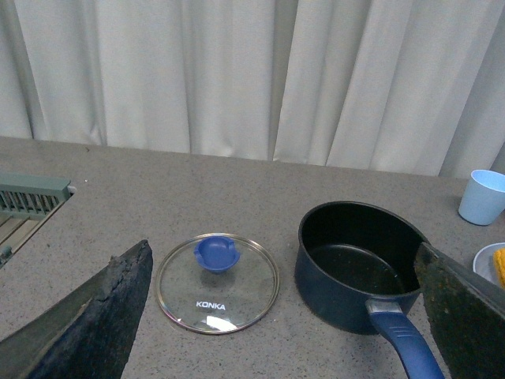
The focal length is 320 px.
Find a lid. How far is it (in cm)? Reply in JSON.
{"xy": [218, 282], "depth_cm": 43.3}
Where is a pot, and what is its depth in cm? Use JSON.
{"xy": [357, 279], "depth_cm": 44.6}
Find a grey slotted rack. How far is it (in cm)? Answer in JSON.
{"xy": [30, 197], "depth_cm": 60.6}
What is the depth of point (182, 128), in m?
0.713
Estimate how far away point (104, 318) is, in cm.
7.2
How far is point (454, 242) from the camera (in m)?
0.543
